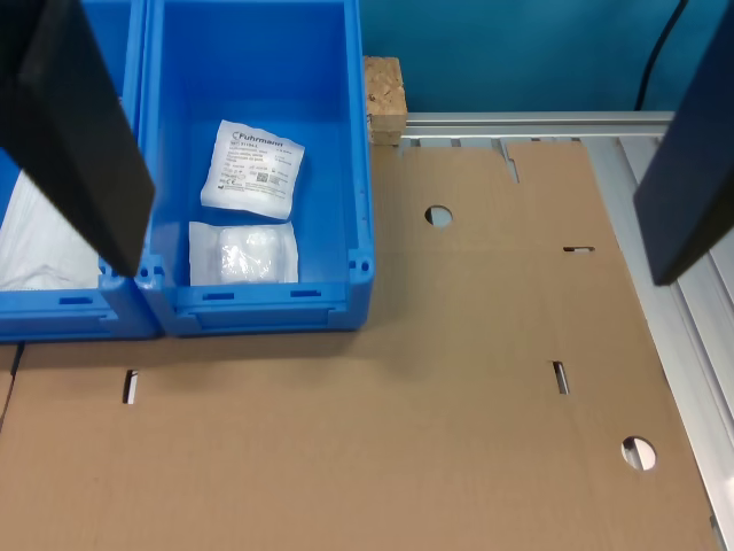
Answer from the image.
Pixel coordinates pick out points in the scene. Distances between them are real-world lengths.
- Measure how far point (145, 53) and point (674, 340) are from each other.
- 45.3 centimeters
- Looking at this photo, what's the depth of point (548, 414)?
- 51.3 centimeters
- Work out how far point (169, 533) is from the camera's viewpoint.
- 44.8 centimeters
- Q: distance between point (169, 533) and point (351, 472)?
- 12.1 centimeters
- Is point (98, 396) nearer than 100 centimeters to the camera or not? Return a boolean.
- True
- Are the camera and point (351, 472) less than 20 centimeters apart? Return a boolean.
- False
- What's the length of the vector from point (548, 414) to point (98, 396)?
- 31.9 centimeters
- Camera distance of point (145, 53)?
- 50.8 centimeters
